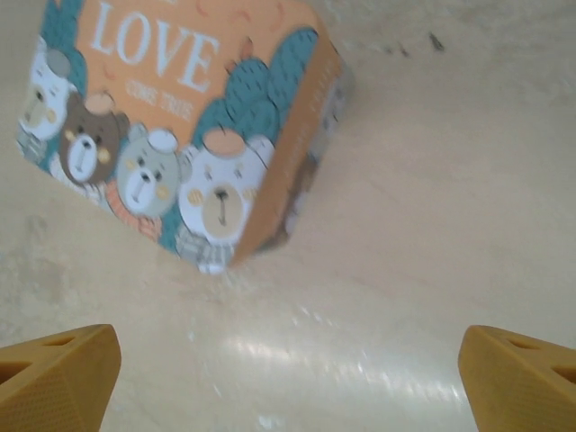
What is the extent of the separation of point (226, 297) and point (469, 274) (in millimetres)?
158

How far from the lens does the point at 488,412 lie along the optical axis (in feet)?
0.270

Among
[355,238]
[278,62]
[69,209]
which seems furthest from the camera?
[69,209]

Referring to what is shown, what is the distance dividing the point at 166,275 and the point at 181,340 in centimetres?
5.1

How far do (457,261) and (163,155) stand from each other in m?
0.166

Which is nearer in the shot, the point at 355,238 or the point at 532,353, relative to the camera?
the point at 532,353

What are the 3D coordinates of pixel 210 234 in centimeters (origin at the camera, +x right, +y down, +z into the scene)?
(-3.6, 1.0, 16.8)

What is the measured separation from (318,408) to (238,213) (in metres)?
0.150

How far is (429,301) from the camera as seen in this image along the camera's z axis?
19.9 centimetres

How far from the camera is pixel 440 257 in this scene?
0.196 metres

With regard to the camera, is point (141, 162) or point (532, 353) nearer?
point (532, 353)

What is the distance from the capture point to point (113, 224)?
0.295 metres

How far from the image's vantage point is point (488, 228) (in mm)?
186

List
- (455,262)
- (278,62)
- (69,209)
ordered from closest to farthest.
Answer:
1. (278,62)
2. (455,262)
3. (69,209)

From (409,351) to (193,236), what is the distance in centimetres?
14.0

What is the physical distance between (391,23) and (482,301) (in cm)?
16.2

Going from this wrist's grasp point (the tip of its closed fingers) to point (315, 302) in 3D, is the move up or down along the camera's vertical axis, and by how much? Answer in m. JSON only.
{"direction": "down", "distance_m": 0.023}

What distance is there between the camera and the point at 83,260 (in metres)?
0.313

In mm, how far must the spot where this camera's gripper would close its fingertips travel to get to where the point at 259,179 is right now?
81

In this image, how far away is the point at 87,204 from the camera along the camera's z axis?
30.7 centimetres

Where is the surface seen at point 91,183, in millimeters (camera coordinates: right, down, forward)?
(-110, -17, 199)

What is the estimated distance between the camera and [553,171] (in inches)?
6.82

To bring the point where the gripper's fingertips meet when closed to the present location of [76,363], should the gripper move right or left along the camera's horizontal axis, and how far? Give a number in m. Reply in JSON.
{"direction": "left", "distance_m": 0.047}

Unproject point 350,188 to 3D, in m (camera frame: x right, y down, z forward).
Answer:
(0.039, -0.015, 0.214)

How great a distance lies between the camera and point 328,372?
226mm

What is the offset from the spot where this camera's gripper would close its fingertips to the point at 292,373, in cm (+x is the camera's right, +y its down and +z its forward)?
(0.4, 7.3, 14.2)

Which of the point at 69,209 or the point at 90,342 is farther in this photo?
the point at 69,209
